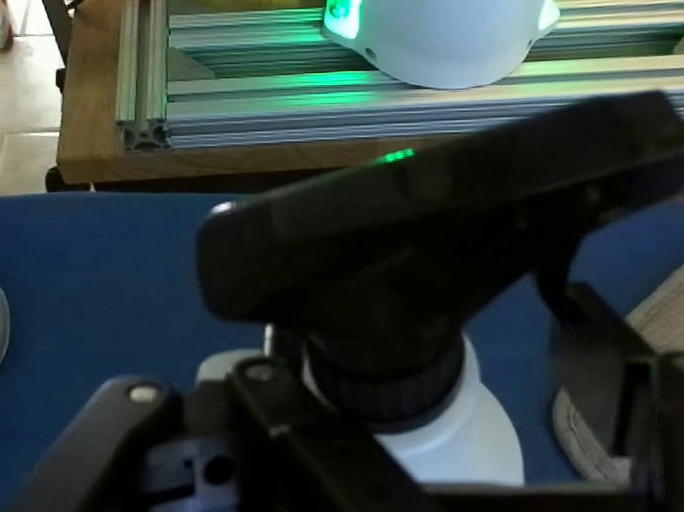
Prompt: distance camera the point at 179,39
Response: About 57.6 centimetres

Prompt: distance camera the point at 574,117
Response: About 11.2 centimetres

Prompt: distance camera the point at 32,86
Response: About 163.1 centimetres

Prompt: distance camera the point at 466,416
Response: About 16.2 centimetres

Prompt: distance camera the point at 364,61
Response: About 58.3 centimetres

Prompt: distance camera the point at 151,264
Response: About 39.1 centimetres

